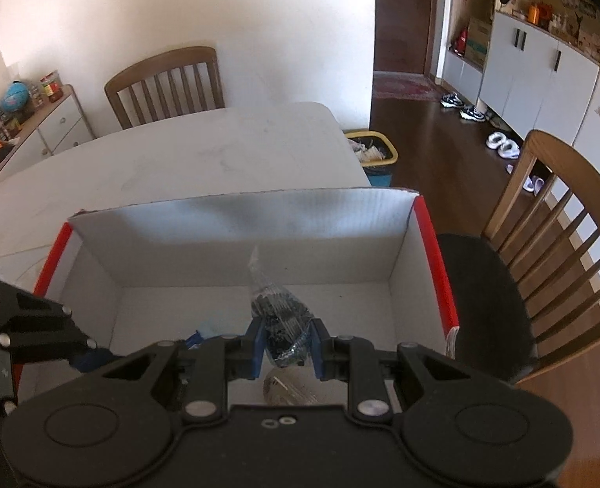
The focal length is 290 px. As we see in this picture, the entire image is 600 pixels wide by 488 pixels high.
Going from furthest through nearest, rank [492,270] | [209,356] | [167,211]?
[492,270] > [167,211] > [209,356]

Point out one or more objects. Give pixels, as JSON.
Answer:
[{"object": "clear bag", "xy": [281, 321]}]

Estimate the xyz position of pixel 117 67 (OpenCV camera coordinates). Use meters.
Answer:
(-0.705, -0.706, 0.834)

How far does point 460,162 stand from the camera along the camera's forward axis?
1520 mm

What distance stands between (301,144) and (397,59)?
254.8 cm

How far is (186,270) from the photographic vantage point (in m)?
0.236

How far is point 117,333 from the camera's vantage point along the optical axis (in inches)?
9.11

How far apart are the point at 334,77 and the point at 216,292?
3.475 ft

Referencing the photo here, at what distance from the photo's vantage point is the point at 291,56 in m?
0.937

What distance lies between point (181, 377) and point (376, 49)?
279.8 cm

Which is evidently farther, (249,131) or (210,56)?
(210,56)

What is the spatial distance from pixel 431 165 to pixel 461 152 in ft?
0.992

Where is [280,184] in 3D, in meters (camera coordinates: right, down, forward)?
(-0.023, -0.071, 0.346)

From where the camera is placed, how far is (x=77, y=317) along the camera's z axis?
0.607 ft

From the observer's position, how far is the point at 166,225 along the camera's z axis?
7.76 inches

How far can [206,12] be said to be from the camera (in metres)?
0.751

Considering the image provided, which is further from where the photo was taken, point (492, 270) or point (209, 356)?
point (492, 270)

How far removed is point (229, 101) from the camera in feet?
3.483
